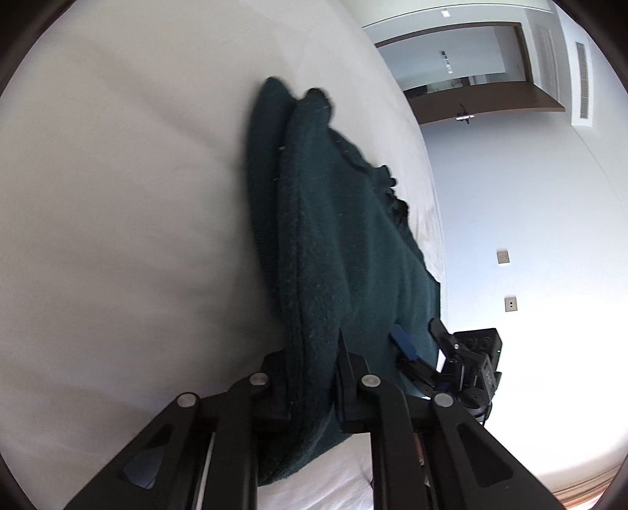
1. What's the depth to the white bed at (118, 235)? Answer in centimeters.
6.6
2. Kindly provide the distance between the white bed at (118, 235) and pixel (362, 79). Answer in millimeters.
491
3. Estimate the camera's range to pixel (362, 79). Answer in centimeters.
35.7
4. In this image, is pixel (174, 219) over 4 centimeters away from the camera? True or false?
True.
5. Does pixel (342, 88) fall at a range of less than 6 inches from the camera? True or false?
False.
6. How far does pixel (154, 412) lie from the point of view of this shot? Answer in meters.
0.066
